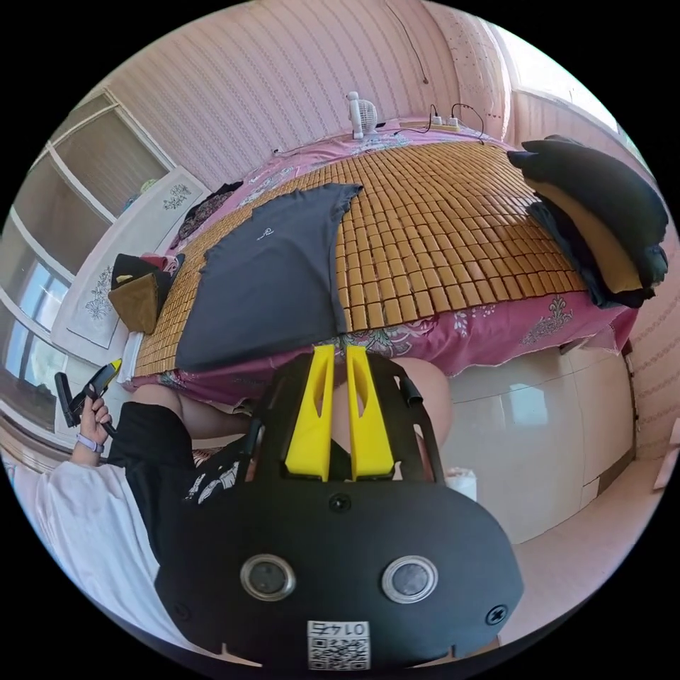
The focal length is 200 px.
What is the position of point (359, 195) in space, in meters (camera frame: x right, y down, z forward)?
(0.045, -0.369, 0.398)

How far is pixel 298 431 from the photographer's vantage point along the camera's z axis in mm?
69

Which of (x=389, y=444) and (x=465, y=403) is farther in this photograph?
(x=465, y=403)

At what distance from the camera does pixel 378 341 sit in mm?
266

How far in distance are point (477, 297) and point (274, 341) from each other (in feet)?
0.968

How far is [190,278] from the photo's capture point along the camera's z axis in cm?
55.8

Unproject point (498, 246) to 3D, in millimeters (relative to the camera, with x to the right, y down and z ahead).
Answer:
(244, -155, 225)

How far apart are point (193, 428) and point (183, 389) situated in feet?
0.410

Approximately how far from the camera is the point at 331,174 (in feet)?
1.688

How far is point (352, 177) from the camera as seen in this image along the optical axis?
46.2cm

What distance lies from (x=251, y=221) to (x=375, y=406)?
2.345 ft

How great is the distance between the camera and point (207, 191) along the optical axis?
1.250m

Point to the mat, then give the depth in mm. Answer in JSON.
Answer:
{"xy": [440, 234], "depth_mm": 271}

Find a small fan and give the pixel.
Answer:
[363, 112]

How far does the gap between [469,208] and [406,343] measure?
297 millimetres

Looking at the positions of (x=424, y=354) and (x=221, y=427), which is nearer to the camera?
(x=424, y=354)

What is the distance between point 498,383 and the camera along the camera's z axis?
54.7 cm

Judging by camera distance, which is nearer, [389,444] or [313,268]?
[389,444]

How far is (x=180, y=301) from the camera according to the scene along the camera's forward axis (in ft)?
1.668
